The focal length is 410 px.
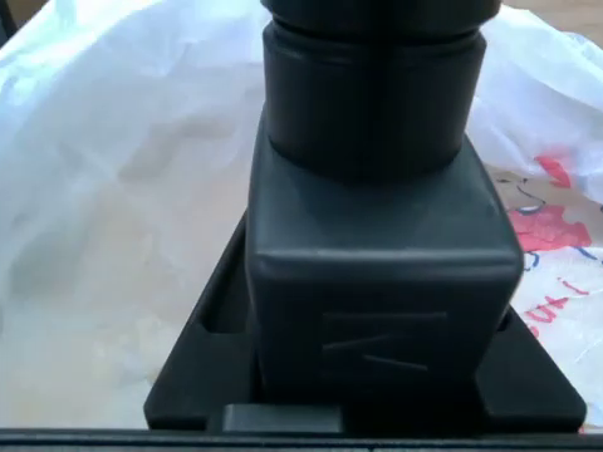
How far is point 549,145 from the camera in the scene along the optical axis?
211mm

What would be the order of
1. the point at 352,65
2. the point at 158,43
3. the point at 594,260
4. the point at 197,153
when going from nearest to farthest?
1. the point at 352,65
2. the point at 158,43
3. the point at 197,153
4. the point at 594,260

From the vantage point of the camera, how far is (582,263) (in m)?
0.20

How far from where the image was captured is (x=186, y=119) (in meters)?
0.14

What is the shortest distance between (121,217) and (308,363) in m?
0.10

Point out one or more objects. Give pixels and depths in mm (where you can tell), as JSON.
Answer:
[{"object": "bag", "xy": [76, 251]}, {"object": "bottle", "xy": [376, 239], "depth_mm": 55}]

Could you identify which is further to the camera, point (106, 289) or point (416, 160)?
point (106, 289)

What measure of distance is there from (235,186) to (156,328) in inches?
2.70

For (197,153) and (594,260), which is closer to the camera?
(197,153)

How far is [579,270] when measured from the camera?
0.19 metres

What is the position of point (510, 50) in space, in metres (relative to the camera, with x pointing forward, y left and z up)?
(0.204, -0.105, 0.089)

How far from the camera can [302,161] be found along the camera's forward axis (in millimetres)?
64

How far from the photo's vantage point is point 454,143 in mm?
64

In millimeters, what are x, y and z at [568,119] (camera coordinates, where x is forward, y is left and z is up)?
(203, -135, 54)

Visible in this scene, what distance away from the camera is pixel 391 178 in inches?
2.45

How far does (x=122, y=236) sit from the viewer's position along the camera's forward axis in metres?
0.14

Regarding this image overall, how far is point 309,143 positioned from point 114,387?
0.358ft

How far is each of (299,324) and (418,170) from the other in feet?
0.10
